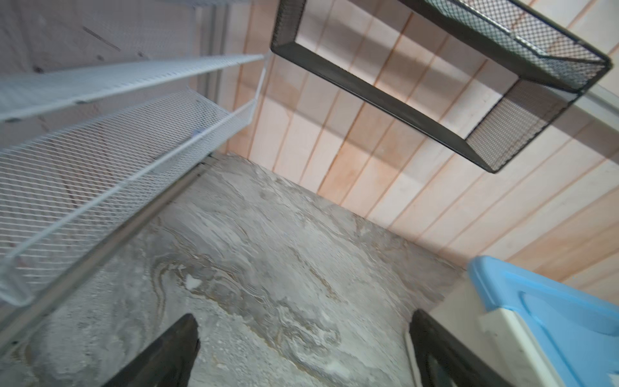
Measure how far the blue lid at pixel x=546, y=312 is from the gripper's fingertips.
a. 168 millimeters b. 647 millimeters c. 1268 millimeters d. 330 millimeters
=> d.
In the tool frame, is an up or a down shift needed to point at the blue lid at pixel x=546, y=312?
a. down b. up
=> a.
